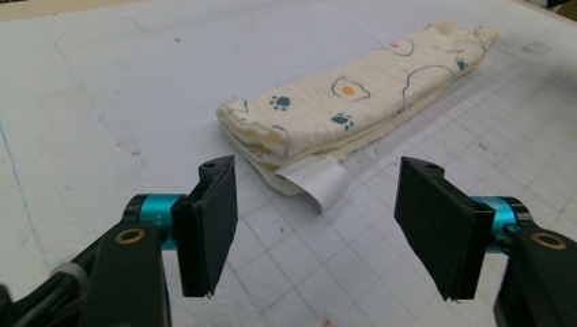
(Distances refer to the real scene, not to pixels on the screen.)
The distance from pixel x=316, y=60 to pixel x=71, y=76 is 207mm.
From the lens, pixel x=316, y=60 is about 287mm away.
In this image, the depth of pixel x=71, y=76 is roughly 229mm.
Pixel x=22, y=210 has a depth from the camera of 156mm.
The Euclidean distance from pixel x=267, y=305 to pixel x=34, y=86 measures 231mm.
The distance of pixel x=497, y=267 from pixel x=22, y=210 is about 265mm.
